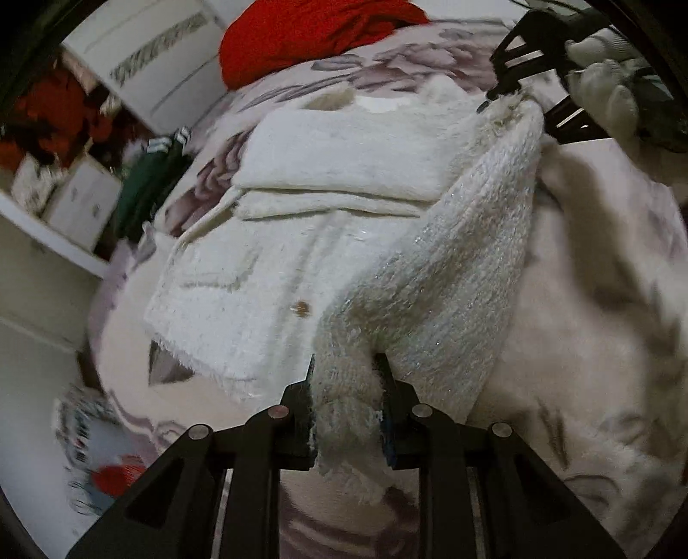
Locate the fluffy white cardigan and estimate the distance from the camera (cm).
(x=300, y=240), 26.0cm
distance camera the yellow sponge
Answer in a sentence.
I can't answer that: there isn't a yellow sponge in the photo.
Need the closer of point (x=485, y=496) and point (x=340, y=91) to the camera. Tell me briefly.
Point (x=485, y=496), I think.
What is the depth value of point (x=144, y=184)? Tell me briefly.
Approximately 48.0cm.
